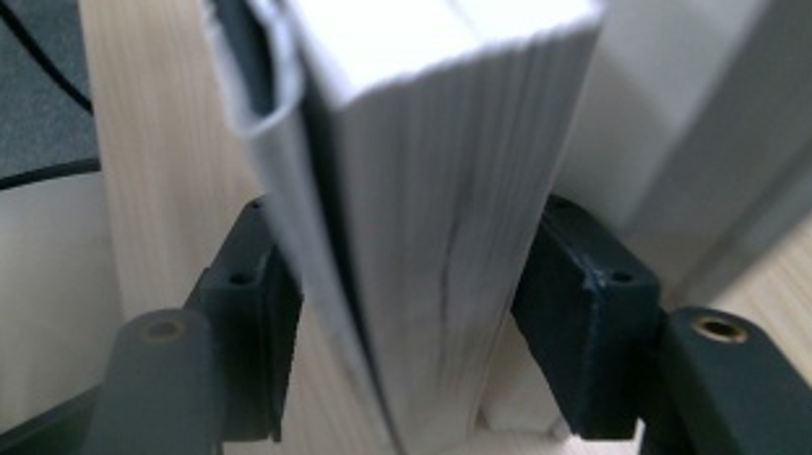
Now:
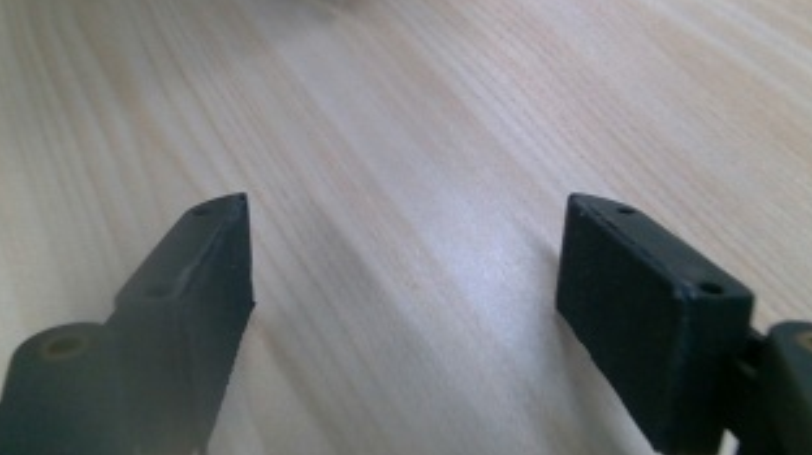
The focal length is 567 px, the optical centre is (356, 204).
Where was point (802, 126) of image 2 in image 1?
out of view
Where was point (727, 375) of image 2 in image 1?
on the gripper
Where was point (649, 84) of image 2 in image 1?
hidden
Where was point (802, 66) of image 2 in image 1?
hidden
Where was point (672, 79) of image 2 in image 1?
hidden
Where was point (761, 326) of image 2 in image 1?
on the gripper
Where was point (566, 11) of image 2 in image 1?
hidden
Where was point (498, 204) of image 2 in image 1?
out of view
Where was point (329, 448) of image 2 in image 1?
out of view
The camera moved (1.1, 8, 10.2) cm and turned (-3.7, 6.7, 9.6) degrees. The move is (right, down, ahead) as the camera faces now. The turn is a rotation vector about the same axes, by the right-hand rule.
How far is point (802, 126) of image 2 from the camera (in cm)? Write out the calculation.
In image 1: out of view, so can't triangulate
Estimated depth: about 12.1 cm
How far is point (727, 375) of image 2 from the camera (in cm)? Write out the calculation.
In image 1: it moves with the camera, so can't triangulate
Estimated depth: about 6.6 cm
